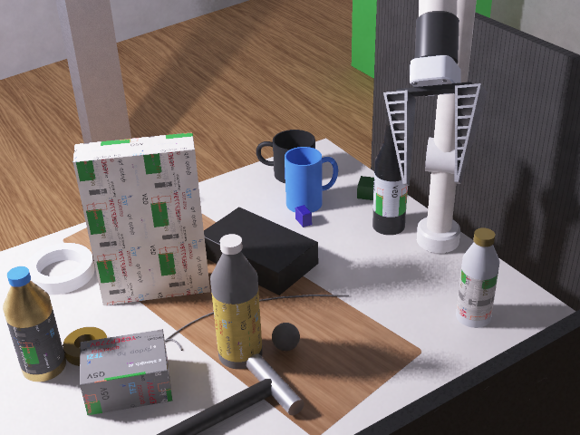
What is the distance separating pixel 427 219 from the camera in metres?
1.410

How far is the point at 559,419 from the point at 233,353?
45.6cm

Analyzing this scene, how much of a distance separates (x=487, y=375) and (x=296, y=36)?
3.529 meters

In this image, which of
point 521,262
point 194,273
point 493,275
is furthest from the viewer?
point 521,262

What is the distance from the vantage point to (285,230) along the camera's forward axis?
4.581ft

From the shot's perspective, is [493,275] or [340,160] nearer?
[493,275]

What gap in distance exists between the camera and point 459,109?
896 mm

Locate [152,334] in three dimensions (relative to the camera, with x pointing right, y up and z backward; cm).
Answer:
(-20.0, -17.1, -116.9)

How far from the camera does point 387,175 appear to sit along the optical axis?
138.9 cm

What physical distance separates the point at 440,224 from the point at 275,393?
1.483ft

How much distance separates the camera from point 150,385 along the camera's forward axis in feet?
3.672

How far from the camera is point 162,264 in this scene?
129.2 cm

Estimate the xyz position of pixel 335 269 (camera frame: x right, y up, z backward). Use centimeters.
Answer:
(7.9, -9.0, -138.2)

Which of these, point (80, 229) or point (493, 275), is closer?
point (493, 275)

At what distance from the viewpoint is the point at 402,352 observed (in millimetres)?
1212

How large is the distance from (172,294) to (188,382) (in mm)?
199

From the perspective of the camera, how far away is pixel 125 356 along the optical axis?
1.134 metres

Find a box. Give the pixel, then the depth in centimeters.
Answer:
[143,217], 123.5 centimeters
